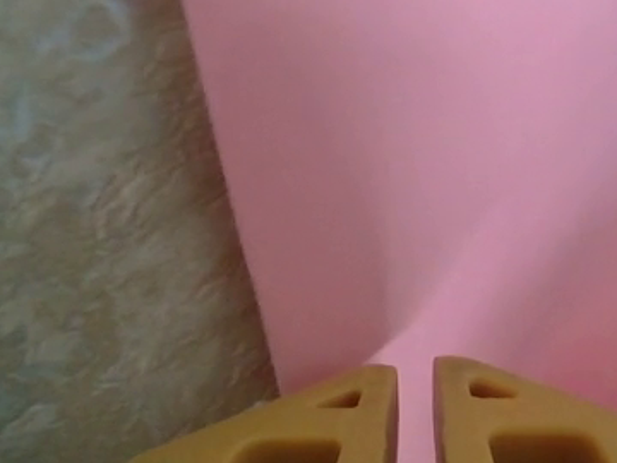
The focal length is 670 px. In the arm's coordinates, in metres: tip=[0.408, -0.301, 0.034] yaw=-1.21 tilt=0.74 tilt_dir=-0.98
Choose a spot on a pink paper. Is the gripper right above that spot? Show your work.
Pink paper: pixel (420, 28)
Spot straight below the gripper: (362, 353)
Offset right in the picture ≈ 0.009 m
Offset up in the picture ≈ 0.048 m
Picture right, in the arm's axes = (cos(yaw), sin(yaw)) = (cos(-1.21), sin(-1.21)) = (0.353, -0.936)
Picture up, in the arm's axes = (-sin(yaw), cos(yaw)) = (0.936, 0.353)
Move = offset right × picture right + offset up × picture up = 0.009 × (0.353, -0.936) + 0.048 × (0.936, 0.353) = (0.048, 0.009) m
Goal = tip + move = (0.408, -0.301) + (0.048, 0.009) = (0.456, -0.292) m
Distance to move = √(0.048² + 0.009²) = 0.049 m
Lined up (within 0.02 m)? 0.049 ≥ 0.02, so no
